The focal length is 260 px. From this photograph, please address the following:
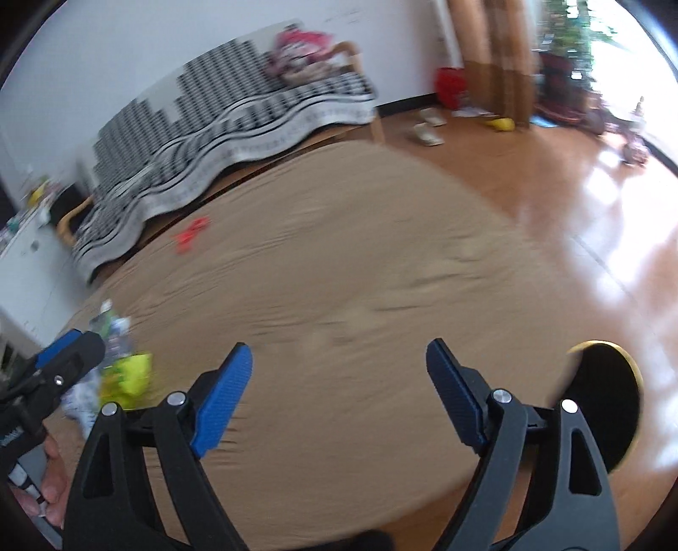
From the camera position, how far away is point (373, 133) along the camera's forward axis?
1049 mm

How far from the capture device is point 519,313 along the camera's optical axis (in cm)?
17.5

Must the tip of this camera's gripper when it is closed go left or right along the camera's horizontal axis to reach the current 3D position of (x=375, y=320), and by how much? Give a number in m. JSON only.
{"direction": "right", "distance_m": 0.027}

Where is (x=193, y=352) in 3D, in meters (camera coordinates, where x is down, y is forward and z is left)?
(0.079, 0.237, 0.158)

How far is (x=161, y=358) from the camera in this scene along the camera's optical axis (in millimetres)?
243

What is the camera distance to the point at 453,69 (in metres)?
1.41

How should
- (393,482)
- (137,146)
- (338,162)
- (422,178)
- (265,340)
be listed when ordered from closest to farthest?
(393,482)
(265,340)
(422,178)
(338,162)
(137,146)

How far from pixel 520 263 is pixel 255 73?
1.52 meters

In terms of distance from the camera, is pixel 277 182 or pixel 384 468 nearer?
pixel 384 468

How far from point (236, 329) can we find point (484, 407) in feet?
0.76

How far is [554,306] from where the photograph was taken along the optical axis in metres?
0.17

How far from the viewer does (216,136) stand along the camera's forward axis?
2.647 ft

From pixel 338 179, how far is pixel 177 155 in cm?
90.4

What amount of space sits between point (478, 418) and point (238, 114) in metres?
1.22

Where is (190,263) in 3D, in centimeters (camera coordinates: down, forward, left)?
(-2.1, 33.9, 22.3)

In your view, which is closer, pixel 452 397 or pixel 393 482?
pixel 452 397

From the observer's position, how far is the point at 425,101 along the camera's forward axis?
1654mm

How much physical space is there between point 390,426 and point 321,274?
0.15m

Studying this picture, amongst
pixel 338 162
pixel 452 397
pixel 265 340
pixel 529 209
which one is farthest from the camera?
pixel 529 209

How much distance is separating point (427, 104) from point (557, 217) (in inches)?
59.34

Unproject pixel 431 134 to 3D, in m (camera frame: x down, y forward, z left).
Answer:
(-0.819, 1.250, -0.512)

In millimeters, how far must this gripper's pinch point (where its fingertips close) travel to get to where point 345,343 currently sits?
76

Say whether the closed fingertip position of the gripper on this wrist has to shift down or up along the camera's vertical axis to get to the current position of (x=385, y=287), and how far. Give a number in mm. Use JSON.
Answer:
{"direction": "up", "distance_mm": 29}

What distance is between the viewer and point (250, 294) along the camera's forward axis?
26.5 cm

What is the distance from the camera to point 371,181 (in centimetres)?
33.8

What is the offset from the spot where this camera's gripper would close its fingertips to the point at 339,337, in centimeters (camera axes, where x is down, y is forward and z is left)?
(1.2, 8.0, 0.2)

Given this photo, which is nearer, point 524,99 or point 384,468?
point 384,468
